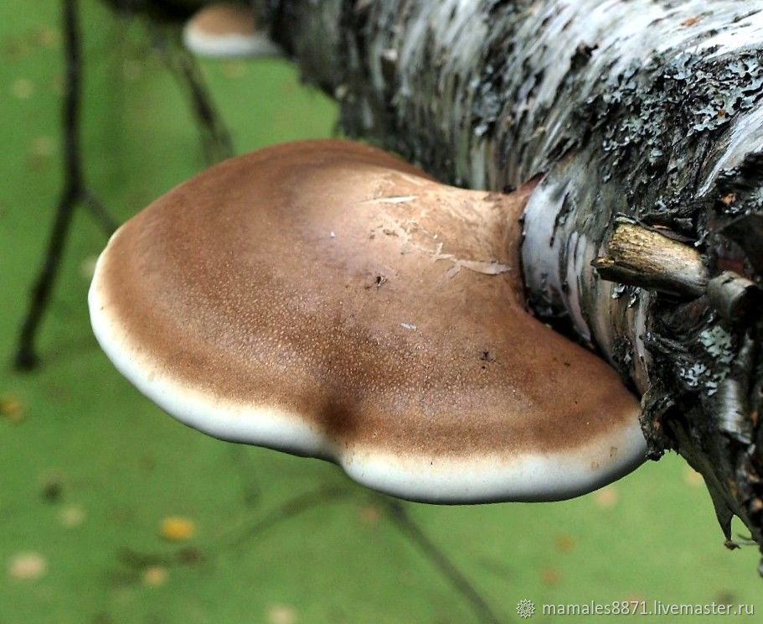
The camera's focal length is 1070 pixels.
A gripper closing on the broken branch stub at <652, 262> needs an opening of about 1.3 cm.
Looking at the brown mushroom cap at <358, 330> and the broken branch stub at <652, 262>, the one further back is the brown mushroom cap.
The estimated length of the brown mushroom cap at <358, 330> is 15.9 cm.
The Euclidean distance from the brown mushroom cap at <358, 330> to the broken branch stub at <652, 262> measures 8.5 cm.
